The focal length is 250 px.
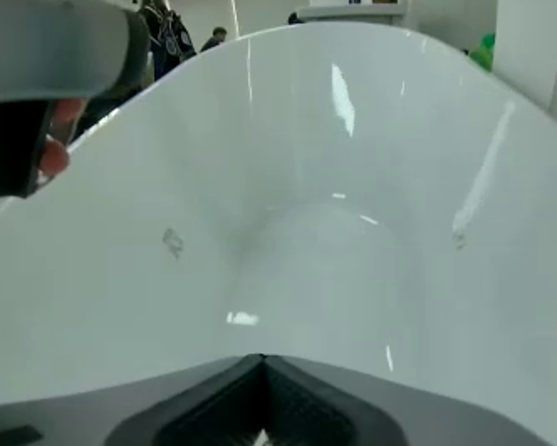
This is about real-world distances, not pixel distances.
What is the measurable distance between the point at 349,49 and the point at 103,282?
0.832 m

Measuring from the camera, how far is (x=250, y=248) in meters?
0.712

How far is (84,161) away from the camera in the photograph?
29.8 centimetres

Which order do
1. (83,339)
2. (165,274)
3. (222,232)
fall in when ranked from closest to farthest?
(83,339), (165,274), (222,232)

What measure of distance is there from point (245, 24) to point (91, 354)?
5.585 meters

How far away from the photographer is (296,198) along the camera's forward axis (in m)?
0.796

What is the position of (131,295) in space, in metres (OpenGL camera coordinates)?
(-0.232, -0.116, -0.358)

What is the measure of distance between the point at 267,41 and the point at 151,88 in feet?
1.493

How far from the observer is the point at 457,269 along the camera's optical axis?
337 millimetres

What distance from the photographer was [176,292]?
1.506ft

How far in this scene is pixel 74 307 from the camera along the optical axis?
264mm

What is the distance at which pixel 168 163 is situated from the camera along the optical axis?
473 millimetres

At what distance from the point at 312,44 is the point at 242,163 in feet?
1.440

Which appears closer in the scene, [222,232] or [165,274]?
[165,274]

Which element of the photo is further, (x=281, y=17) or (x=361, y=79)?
(x=281, y=17)

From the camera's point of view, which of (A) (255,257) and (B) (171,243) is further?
(A) (255,257)

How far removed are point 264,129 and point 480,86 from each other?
553 mm

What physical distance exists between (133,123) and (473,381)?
0.626 m

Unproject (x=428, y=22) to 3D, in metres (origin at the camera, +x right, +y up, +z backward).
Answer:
(0.810, 1.075, -1.039)

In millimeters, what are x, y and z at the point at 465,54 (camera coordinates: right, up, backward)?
(671, 603, -691)

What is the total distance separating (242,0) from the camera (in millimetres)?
3961

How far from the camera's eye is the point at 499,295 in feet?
0.773

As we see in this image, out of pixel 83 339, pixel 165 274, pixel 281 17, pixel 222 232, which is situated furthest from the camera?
pixel 281 17
